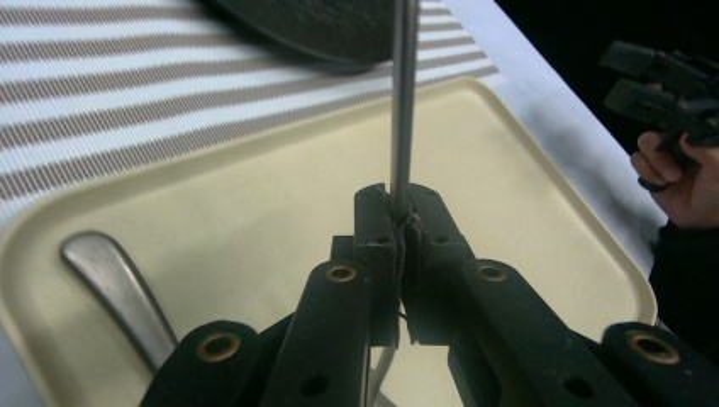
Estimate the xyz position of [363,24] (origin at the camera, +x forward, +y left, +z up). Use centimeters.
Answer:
(31.1, -0.3, 15.2)

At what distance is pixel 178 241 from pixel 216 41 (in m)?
0.140

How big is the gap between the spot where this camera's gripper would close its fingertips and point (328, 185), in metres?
0.109

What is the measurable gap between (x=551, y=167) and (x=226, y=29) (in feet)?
0.991

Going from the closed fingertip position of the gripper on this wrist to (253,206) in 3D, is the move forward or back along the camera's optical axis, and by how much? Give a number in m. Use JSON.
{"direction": "forward", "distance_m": 0.074}

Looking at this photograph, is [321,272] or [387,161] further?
[387,161]

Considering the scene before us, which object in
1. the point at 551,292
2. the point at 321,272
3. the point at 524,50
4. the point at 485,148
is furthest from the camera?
the point at 524,50

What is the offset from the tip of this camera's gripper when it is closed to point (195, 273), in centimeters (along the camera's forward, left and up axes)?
(4.5, 8.0, -2.3)

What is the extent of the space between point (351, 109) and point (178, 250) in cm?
13.8

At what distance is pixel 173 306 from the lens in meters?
0.148

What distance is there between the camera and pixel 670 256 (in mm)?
376

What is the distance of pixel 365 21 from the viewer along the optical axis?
12.38 inches

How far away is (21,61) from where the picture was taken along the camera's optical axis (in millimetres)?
168

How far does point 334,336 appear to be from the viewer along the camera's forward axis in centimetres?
5.7

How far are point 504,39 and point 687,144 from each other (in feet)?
0.839

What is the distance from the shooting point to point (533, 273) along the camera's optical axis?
0.900 feet

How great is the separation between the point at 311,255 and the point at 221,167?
6.4cm

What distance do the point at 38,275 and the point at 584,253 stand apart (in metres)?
0.369

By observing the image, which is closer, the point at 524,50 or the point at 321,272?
the point at 321,272

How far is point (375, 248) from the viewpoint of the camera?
0.081 metres

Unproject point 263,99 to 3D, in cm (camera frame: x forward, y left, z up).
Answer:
(22.9, 6.0, 6.5)

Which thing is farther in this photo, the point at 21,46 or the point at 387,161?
the point at 387,161

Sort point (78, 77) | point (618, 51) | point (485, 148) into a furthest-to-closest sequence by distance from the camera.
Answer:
point (618, 51) > point (485, 148) > point (78, 77)

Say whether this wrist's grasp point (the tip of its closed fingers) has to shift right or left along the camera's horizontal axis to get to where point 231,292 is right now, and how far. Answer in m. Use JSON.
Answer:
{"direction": "left", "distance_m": 0.066}

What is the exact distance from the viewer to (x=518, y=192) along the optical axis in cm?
31.8

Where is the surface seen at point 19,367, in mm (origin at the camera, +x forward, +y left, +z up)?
(121, 113, -54)

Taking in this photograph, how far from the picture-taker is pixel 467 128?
1.075 ft
